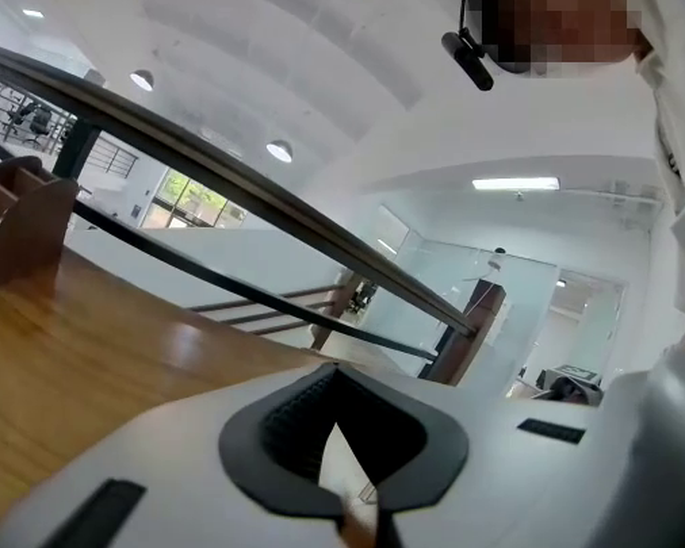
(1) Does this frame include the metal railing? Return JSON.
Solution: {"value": true}
